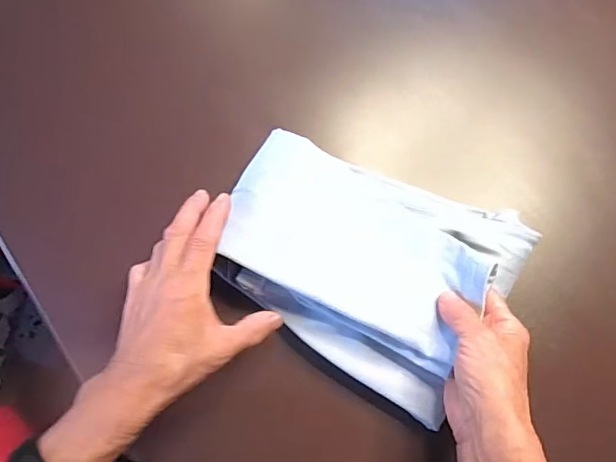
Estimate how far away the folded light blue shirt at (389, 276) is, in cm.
39.5
